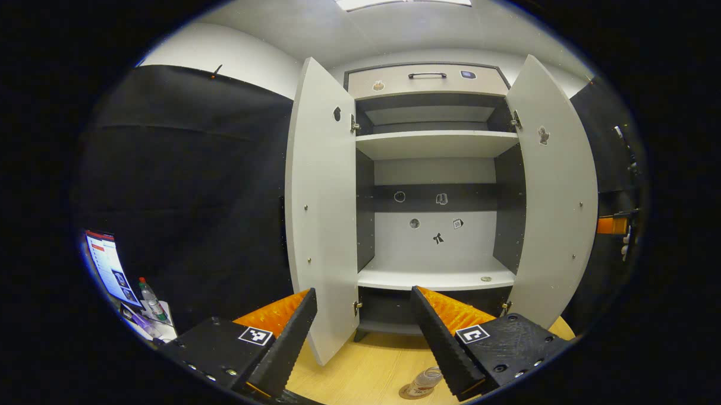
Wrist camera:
Q: Estimate the distance from the camera to pixel (x=395, y=188). (Unit: centimeters) Leave out the unit.
A: 68.2
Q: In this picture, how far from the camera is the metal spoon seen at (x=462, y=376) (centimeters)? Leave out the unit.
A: not in view
